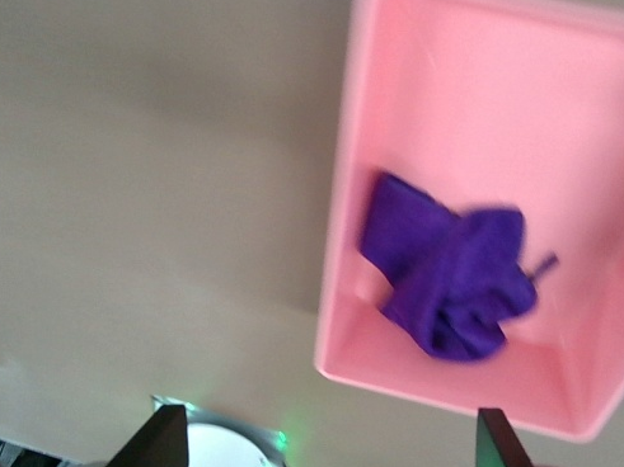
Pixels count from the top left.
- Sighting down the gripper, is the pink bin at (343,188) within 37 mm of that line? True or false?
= False
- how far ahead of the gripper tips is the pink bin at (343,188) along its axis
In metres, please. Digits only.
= 0.171
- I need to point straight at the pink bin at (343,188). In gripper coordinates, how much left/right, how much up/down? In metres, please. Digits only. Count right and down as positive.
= [-0.005, -0.074]
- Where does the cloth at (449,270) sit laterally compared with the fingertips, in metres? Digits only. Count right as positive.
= 0.081
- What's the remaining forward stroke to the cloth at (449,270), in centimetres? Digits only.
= 26.3
